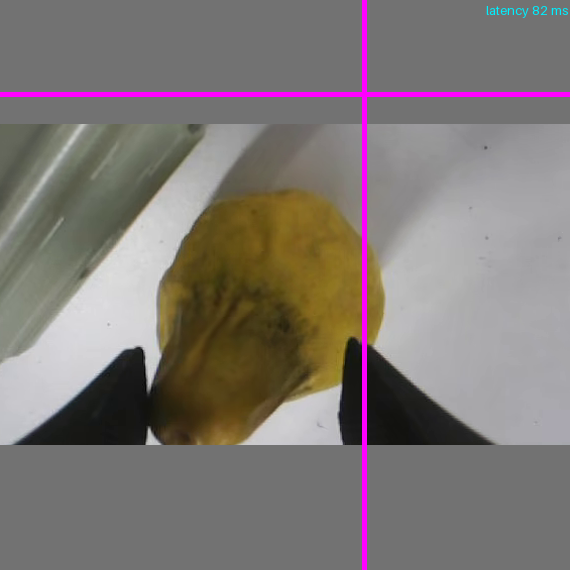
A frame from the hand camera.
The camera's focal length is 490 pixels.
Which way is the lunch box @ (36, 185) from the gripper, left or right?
left
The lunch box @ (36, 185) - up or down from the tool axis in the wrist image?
up
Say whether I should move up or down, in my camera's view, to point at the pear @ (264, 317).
up
